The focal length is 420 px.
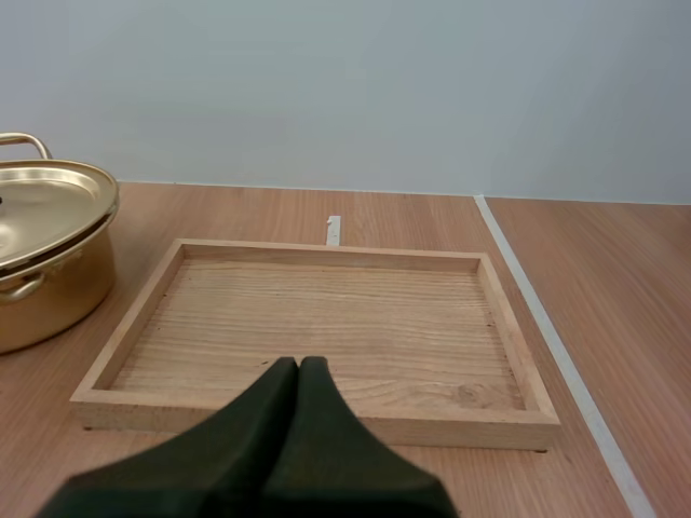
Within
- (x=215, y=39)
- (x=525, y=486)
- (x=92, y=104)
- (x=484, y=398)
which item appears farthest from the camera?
(x=92, y=104)

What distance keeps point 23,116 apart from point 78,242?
0.938ft

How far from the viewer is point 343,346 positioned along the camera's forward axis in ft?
0.919

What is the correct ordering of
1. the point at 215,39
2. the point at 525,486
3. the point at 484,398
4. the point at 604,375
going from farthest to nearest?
1. the point at 215,39
2. the point at 604,375
3. the point at 484,398
4. the point at 525,486

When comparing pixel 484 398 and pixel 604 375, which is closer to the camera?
pixel 484 398

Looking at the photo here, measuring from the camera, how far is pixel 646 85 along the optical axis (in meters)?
0.407

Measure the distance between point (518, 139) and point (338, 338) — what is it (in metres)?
0.305

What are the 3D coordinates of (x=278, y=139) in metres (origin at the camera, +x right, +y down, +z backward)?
(-0.076, -0.131, -0.449)

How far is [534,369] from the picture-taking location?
0.816 ft

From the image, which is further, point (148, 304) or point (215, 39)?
point (215, 39)

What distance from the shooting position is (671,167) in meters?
0.459

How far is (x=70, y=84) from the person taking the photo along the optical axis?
1.367 feet

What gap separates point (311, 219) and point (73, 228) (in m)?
0.216

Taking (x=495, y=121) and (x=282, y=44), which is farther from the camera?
(x=495, y=121)

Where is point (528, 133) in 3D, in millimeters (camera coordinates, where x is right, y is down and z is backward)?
(189, -136, -439)

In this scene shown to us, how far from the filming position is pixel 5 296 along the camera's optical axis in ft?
0.769

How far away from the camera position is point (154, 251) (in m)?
0.373

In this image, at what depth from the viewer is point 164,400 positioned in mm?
223

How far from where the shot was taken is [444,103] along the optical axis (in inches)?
16.59

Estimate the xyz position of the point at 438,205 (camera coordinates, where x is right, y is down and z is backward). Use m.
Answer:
(0.099, -0.063, -0.464)

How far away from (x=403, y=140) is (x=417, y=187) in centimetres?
5.8

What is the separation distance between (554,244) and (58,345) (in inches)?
16.64

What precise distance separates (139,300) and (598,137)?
1.519 feet
